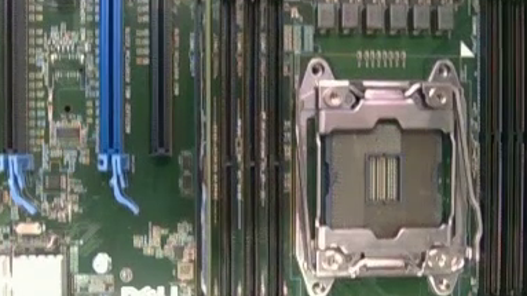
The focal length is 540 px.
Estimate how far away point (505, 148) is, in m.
0.236
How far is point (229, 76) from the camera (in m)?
0.231
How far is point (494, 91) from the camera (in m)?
0.235
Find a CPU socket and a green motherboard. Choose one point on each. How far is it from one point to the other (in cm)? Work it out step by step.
CPU socket: at (385, 198), depth ≈ 23.4 cm
Green motherboard: at (108, 248), depth ≈ 23.2 cm
Offset in the image plane ≈ 12.1 cm
Depth offset = 23.4 - 23.2 = 0.2 cm
Total distance = √(offset in the image plane² + depth offset²) = √(12.1² + 0.2²) = 12.1 cm
